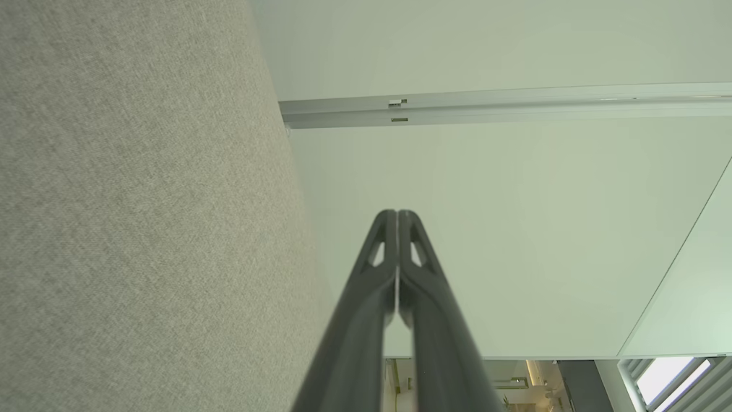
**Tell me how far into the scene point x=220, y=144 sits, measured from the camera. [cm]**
26 centimetres

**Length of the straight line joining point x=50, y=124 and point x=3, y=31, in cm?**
4 centimetres

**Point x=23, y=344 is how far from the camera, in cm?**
13 centimetres

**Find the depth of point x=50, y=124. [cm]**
14 centimetres

